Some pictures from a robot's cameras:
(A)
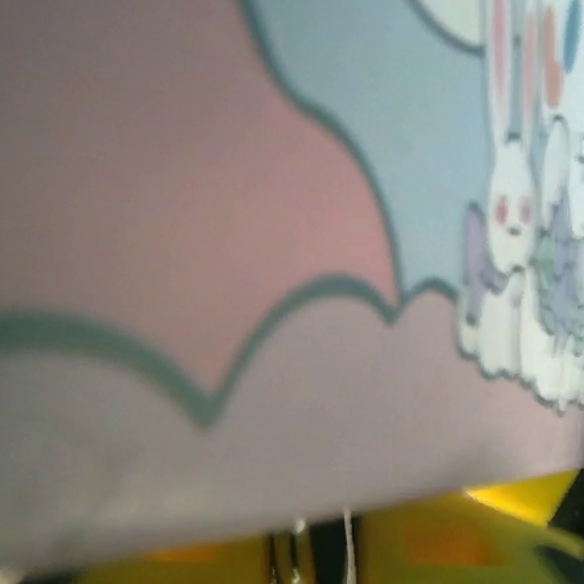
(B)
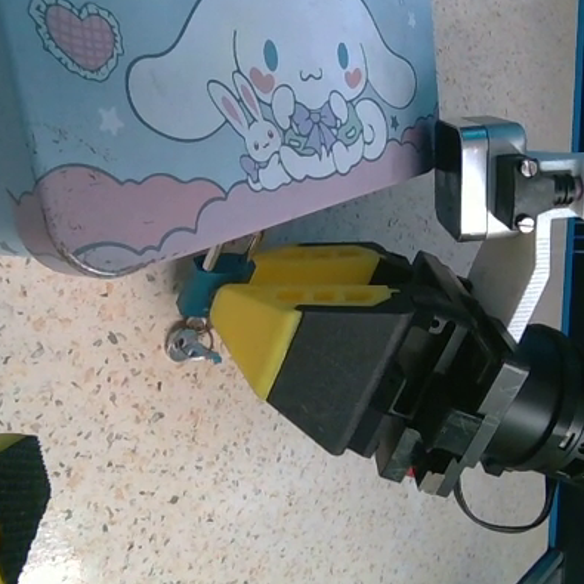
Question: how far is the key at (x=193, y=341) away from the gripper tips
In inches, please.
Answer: approx. 5.7 in

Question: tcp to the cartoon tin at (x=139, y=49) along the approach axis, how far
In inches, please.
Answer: approx. 2.6 in

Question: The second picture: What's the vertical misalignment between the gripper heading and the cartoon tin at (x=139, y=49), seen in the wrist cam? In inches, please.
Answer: up 2.2 in

